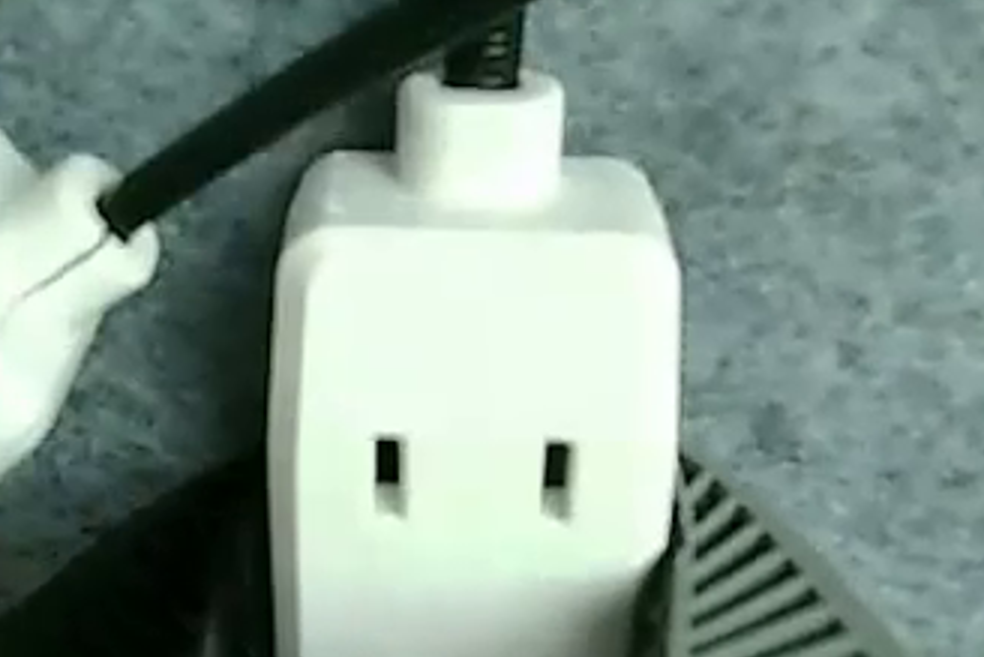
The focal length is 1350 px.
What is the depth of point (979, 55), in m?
0.10
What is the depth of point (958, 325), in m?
0.11
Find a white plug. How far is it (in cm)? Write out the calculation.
Pixel: (475, 325)
Edge pixels: (271, 424), (676, 424)
Apparent size = 676 − 271 = 405 px
Real size ≈ 2.8 cm
Distance = focal length × real size / apparent size = 1350 × 2.8 / 405 = 9.3 cm
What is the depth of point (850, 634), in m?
0.10
